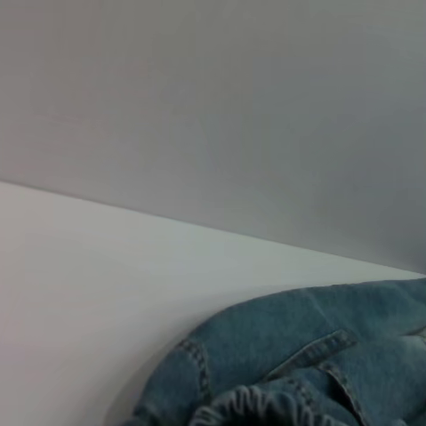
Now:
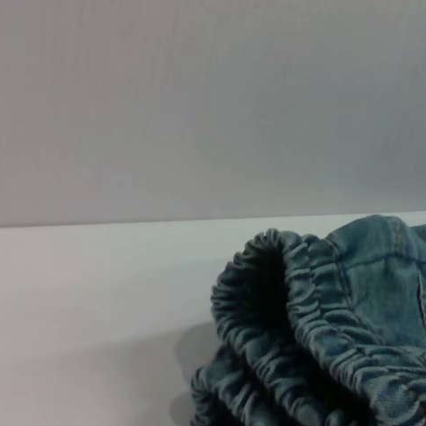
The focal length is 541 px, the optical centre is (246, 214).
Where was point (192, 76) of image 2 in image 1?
[158, 69]
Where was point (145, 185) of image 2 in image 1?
[69, 165]
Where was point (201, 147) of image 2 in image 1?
[145, 144]
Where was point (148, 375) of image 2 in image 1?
out of view
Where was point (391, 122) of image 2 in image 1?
[349, 175]
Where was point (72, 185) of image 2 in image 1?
out of view
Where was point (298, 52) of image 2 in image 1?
[280, 80]
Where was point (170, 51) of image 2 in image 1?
[141, 35]
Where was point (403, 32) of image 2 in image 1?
[391, 94]
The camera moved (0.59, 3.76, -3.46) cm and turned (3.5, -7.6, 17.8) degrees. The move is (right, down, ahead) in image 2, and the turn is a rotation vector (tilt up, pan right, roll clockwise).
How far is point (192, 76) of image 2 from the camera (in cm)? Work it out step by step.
Same point in image 1: (158, 69)
Lens distortion: small
With the camera's turn undone = (158, 69) rotated by (-3.5, 7.6, -17.8) degrees = (196, 127)
Parallax in y = 127 - 76 = 51 px
Pixels from centre = 127 - 214 = -87 px
Depth = (focal length * move down - pixels from centre * move ahead) / parallax = (541 * 3.76 - (-87) * (-3.46)) / 51 = (2034.16 - 301.02) / 51 = 1733.14 / 51 = 34.0 cm
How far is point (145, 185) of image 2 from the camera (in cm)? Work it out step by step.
Same point in image 1: (69, 165)
Lens distortion: small
With the camera's turn undone = (69, 165) rotated by (-3.5, 7.6, -17.8) degrees = (143, 242)
Parallax in y = 242 - 185 = 57 px
Pixels from centre = 242 - 214 = 28 px
Depth = (focal length * move down - pixels from centre * move ahead) / parallax = (541 * 3.76 - 28 * (-3.46)) / 57 = (2034.16 - (-96.88)) / 57 = 2131.04 / 57 = 37.4 cm
